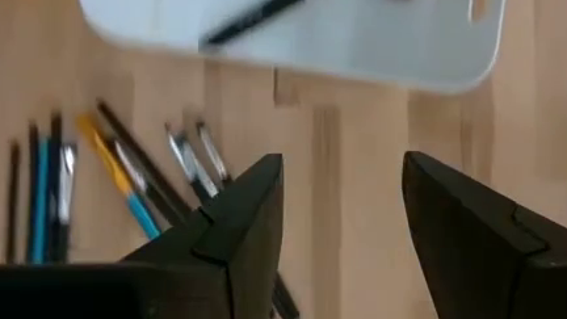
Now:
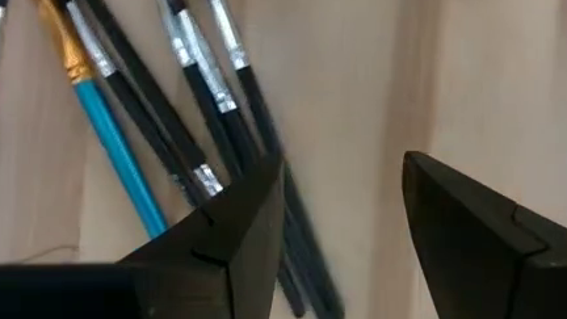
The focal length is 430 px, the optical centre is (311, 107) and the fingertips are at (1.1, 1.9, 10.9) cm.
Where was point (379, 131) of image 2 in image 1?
[309, 204]
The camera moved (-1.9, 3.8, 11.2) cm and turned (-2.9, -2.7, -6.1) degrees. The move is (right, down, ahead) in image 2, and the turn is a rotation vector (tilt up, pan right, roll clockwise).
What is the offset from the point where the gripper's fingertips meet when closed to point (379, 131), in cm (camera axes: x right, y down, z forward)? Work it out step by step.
In image 1: (309, 204)
Lens distortion: small
With the camera's turn undone = (309, 204) rotated by (2.9, 2.7, 6.1) degrees = (320, 182)
Parallax in x = 320 - 379 = -59 px
Pixels from centre = 320 - 311 = 9 px
Depth = (focal length * move right - pixels from centre * move ahead) / parallax = (430 * (-1.9) - 9 * 11.2) / (-59) = (-817 - 100.8) / (-59) = -917.8 / (-59) = 15.6 cm
Right of the camera = (x - centre x) * depth / focal length = (379 - 311) * 15.6 / 430 = 2.5 cm
Down from the camera = (y - centre y) * depth / focal length = (131 - 107) * 15.6 / 430 = 0.9 cm
Offset = (right, down, depth) - fingertips = (2.5, 0.9, 15.6) - (1.1, 1.9, 10.9) = (1.4, -1.0, 4.7) cm
Is that point where the fingertips would close? no
